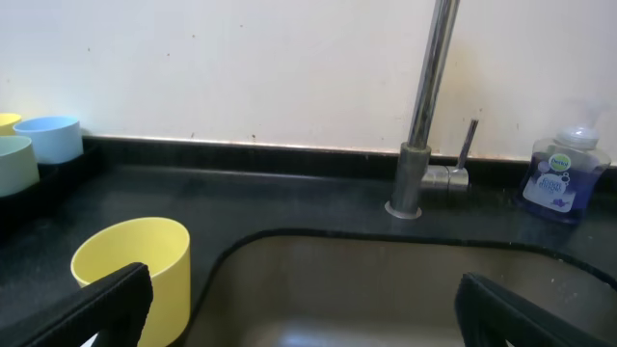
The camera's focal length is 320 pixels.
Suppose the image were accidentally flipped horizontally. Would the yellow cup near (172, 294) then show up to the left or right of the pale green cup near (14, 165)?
left
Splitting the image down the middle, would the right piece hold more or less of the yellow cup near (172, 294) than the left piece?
less
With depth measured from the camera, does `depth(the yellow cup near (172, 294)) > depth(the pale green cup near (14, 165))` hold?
no
